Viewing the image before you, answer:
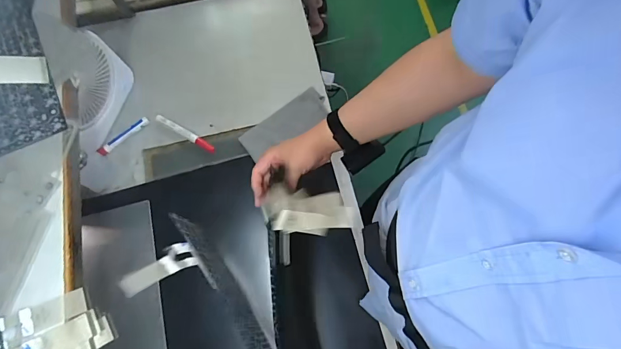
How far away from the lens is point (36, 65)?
0.309 m

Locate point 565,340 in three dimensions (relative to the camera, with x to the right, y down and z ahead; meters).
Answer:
(0.167, 0.109, 0.236)

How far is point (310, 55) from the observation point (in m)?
0.827

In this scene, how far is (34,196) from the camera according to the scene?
1.409ft

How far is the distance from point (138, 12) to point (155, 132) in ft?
1.032

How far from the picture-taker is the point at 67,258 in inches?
16.17

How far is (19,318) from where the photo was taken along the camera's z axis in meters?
0.382

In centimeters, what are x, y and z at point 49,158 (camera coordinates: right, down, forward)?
(-32.1, -2.0, 44.2)

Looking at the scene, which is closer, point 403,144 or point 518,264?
point 518,264

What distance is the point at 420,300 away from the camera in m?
0.362

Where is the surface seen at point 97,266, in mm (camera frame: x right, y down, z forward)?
(-378, 164, 639)

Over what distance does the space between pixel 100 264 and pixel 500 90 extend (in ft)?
2.217

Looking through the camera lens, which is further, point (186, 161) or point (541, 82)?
point (186, 161)

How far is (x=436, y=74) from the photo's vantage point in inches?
18.68

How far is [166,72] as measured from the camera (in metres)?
0.833

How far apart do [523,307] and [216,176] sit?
577 mm

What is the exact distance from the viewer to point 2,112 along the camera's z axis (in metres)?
0.467

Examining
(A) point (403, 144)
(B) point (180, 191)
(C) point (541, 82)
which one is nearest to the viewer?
(C) point (541, 82)

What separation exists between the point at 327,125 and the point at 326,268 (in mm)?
234

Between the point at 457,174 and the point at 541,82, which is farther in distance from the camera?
the point at 457,174

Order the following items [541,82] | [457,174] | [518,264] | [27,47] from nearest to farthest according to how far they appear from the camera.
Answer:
[541,82] < [518,264] < [457,174] < [27,47]

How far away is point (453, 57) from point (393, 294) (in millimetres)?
307

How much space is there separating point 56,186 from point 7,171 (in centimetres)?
6.8
